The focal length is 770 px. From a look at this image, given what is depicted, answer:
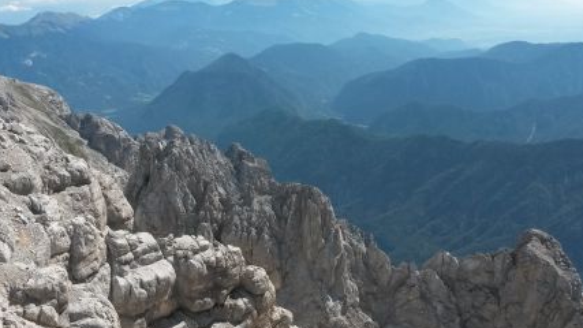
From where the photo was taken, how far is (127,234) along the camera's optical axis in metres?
35.0

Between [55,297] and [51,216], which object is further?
[51,216]

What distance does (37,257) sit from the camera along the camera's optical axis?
97.9 ft

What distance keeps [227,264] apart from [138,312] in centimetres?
600

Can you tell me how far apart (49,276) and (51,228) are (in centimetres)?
445

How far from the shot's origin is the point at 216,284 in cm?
3664

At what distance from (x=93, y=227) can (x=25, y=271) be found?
18.3ft

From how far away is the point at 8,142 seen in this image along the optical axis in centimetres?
3688

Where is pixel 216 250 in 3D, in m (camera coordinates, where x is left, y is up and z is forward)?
(3.57, -4.11, 36.82)

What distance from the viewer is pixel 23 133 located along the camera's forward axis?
39.3 metres

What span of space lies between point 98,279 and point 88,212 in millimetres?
5565

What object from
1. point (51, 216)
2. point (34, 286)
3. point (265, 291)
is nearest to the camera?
point (34, 286)

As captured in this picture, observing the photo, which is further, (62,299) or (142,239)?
(142,239)

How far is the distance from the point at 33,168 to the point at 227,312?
11.2m

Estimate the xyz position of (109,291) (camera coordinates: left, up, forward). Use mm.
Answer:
(7309, -5126, 31279)

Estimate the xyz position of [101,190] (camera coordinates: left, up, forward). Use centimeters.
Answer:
(967, -135, 3938)

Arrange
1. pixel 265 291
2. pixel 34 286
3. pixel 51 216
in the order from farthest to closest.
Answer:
pixel 265 291 > pixel 51 216 > pixel 34 286

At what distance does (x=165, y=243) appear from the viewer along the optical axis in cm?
3573

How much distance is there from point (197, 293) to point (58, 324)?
9.66 meters

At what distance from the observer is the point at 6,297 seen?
26.2m

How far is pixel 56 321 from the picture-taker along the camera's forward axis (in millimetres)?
26381

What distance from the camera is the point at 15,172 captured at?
113 ft
